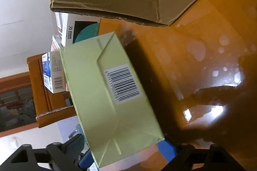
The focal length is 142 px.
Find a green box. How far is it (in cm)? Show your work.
Position in the image: (111, 95)
Opposite edges: (77, 115), (143, 89)
Apparent size = sqrt((143 - 77)^2 + (115 - 89)^2) = 71 px
Physical size ≈ 6.2 cm
Depth = focal length * physical size / apparent size = 142 * 6.2 / 71 = 12.4 cm
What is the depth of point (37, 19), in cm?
105.8
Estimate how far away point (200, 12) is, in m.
0.088
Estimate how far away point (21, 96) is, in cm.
202.8
